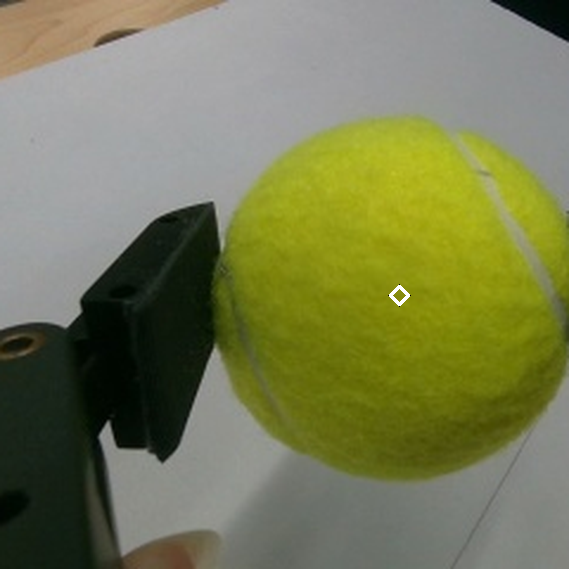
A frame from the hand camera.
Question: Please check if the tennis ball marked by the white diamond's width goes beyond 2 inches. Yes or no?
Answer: Yes

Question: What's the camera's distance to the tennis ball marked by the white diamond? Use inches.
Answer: 3.1

